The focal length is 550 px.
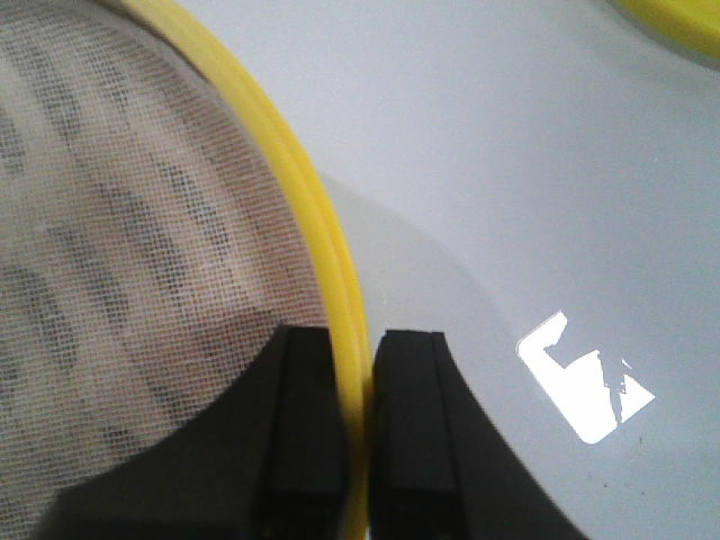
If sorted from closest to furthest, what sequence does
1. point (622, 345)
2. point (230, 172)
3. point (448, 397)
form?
point (448, 397) → point (230, 172) → point (622, 345)

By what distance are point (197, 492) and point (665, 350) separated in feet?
0.734

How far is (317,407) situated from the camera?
87mm

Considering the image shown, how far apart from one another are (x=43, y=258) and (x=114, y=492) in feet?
0.363

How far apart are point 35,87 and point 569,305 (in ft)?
0.676

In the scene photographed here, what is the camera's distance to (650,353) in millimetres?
233

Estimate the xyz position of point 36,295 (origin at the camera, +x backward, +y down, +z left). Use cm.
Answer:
(-15.5, 1.4, 9.0)

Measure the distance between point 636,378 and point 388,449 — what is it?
191 millimetres

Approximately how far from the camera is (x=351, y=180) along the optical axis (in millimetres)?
237

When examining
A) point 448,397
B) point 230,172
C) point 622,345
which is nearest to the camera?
point 448,397

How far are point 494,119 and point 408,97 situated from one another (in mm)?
39

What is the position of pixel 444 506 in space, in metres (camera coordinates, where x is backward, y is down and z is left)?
(-0.070, 0.033, -0.011)

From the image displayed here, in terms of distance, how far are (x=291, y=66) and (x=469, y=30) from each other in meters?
0.080

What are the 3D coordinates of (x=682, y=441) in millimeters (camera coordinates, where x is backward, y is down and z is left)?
(-229, 81, -133)

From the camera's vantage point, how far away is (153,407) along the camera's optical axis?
5.95 inches

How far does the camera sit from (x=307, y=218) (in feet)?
0.335

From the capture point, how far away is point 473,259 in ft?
0.772

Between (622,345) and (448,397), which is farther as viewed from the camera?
(622,345)

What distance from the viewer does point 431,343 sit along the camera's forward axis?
0.109m

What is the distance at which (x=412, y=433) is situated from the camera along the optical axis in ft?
0.267

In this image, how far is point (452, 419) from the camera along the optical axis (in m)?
0.086

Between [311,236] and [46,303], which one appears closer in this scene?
[311,236]
